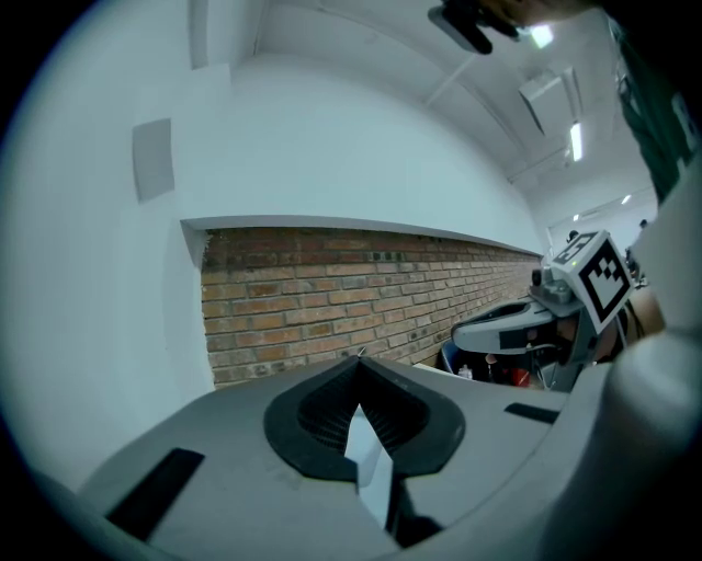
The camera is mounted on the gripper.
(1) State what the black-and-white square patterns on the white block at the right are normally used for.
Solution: Tracking position and orientation with a camera
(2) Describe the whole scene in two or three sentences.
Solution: A wide-angle view shows a white-walled indoor room with a recessed section of exposed brick. A grey surface with a black-rimmed part and a pale pointed piece fills the foreground. On the right is a device carrying a white block with black-and-white square markers, and lights are on along the ceiling.
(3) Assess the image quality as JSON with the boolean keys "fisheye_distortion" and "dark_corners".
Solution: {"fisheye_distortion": true, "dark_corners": true}
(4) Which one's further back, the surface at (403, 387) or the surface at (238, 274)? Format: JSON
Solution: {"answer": "surface at (238, 274)"}
